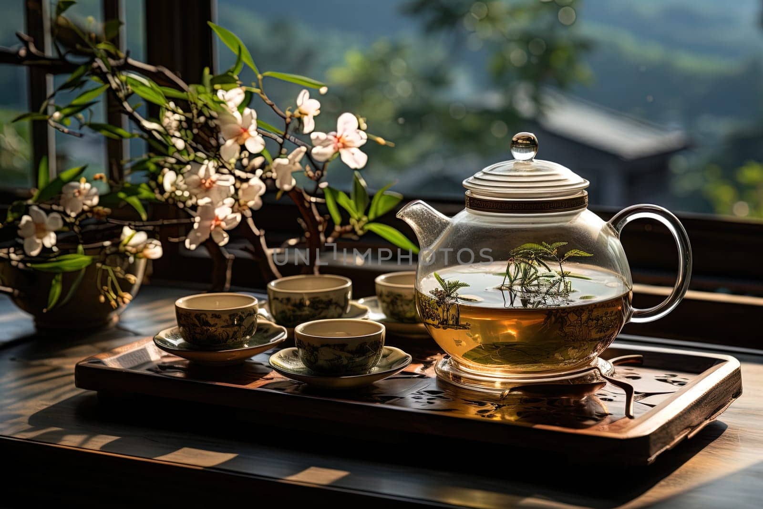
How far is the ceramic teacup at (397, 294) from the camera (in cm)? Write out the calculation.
Opposite edges: (399, 271), (399, 322)
Physical size ~ 3.8 cm
Size in pixels = 322 - 271 = 51 px
Focal length ~ 1900 px
Depth = focal length * physical size / size in pixels = 1900 * 3.8 / 51 = 141.6 cm
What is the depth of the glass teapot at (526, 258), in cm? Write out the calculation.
Opposite edges: (417, 259), (692, 258)
Physical size ~ 18.4 cm
Size in pixels = sqrt((692 - 417)**2 + (259 - 258)**2) = 275 px
Depth = focal length * physical size / size in pixels = 1900 * 18.4 / 275 = 127.1 cm
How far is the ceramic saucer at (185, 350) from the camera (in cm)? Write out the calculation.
Opposite edges: (155, 345), (287, 335)
Physical size ~ 9.3 cm
Size in pixels = sqrt((287 - 155)**2 + (345 - 335)**2) = 132 px
Depth = focal length * physical size / size in pixels = 1900 * 9.3 / 132 = 133.9 cm
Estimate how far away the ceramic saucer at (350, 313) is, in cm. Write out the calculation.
Opposite edges: (259, 317), (368, 316)
Physical size ~ 8.4 cm
Size in pixels = sqrt((368 - 259)**2 + (317 - 316)**2) = 109 px
Depth = focal length * physical size / size in pixels = 1900 * 8.4 / 109 = 146.4 cm
